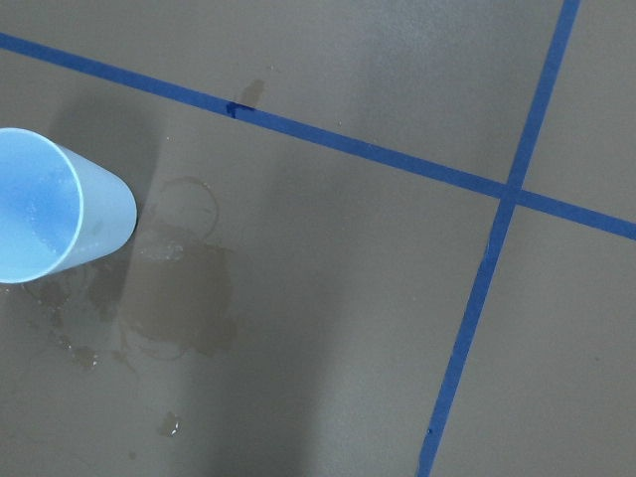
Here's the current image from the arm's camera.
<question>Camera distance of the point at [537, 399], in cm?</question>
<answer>Looks like 29.4 cm.</answer>
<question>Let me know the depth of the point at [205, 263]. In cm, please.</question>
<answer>The depth is 30.5 cm.</answer>
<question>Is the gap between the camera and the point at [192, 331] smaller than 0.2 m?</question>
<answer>no</answer>
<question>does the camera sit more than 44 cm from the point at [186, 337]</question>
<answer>no</answer>
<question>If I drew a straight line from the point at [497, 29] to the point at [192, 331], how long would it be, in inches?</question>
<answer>Straight line: 11.0 in.</answer>
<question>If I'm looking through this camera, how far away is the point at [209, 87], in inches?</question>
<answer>Its depth is about 11.9 in.</answer>
